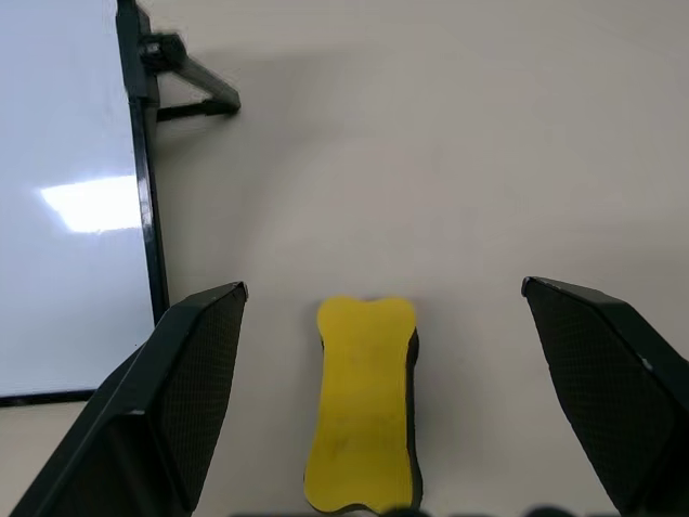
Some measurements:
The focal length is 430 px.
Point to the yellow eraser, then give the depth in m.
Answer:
361,405, 0.147 m
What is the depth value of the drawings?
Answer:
The camera can't see the drawings from here.
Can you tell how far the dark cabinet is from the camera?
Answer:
I can't answer that: there isn't a dark cabinet in the photo.
